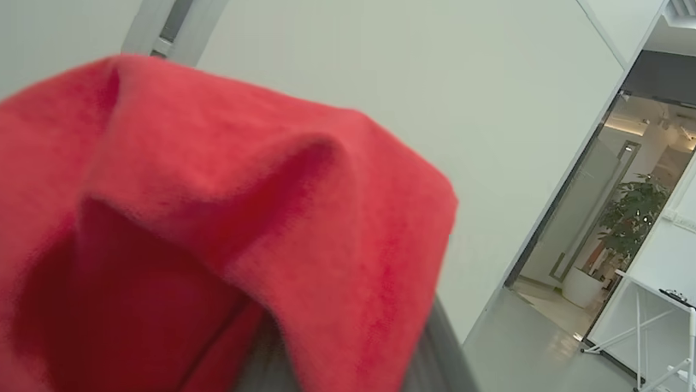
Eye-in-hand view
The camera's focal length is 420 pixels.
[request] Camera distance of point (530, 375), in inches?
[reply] Measured from the camera, point (530, 375) is 104 in away.
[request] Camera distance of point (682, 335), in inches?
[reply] Measured from the camera, point (682, 335) is 128 in away.
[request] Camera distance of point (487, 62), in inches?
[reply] Measured from the camera, point (487, 62) is 32 in away.
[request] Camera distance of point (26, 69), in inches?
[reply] Measured from the camera, point (26, 69) is 18 in away.
